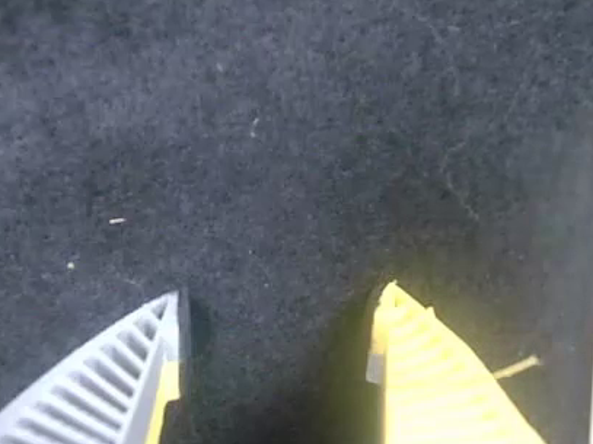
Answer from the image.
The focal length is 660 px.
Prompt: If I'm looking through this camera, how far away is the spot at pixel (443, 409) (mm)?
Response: 100

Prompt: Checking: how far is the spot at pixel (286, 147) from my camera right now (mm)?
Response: 160

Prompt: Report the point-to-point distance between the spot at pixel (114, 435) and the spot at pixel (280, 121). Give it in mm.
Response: 93

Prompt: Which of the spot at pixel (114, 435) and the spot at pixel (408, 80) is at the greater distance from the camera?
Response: spot at pixel (408, 80)

